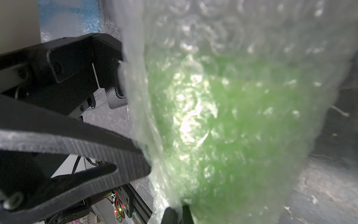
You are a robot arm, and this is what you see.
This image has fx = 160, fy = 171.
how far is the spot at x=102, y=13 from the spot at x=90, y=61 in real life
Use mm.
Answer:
189 millimeters.
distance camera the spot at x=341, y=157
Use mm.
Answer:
94 millimeters.
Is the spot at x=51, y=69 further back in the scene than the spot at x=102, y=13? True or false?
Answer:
False.
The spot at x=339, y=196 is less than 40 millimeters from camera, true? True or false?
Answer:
False.
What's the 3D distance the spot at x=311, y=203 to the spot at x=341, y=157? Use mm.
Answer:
36 millimeters.
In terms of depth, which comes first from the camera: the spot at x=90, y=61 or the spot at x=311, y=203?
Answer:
The spot at x=311, y=203.
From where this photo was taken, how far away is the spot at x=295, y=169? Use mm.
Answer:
111 millimeters.
